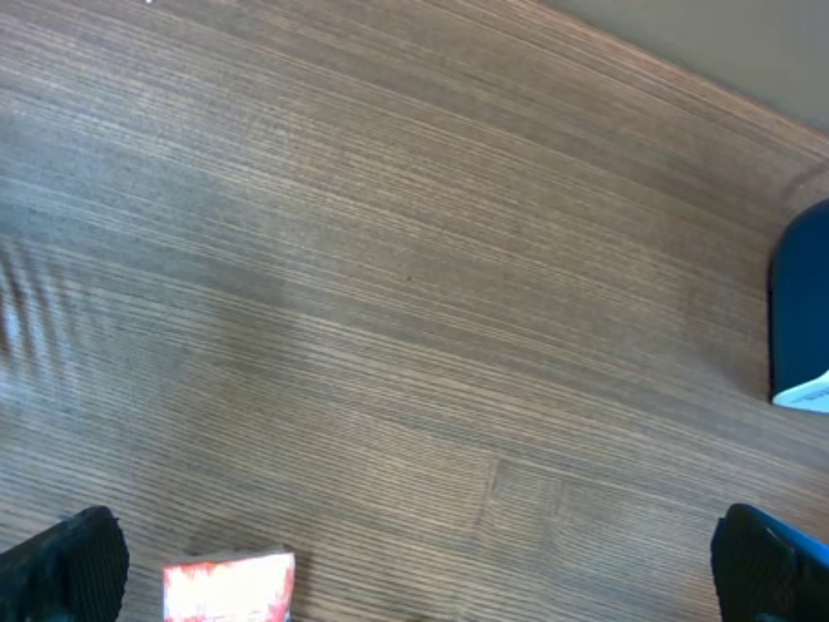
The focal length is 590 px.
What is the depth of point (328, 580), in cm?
27.5
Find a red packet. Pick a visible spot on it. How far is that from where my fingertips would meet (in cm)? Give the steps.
Where the fingertips would meet: pixel (415, 539), depth: about 9.5 cm
Red packet: pixel (228, 593), depth: about 23.6 cm
Ahead = object depth - fingertip depth = 23.6 - 9.5 = 14.1 cm
Right of the fingertips: about -7.6 cm
Down from the fingertips: about 7.2 cm
Total distance = sqrt(ahead^2 + right^2 + down^2) = sqrt(14.1^2 + (-7.6)^2 + 7.2^2) = 17.6 cm
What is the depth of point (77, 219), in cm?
28.7
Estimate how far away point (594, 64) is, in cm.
37.8
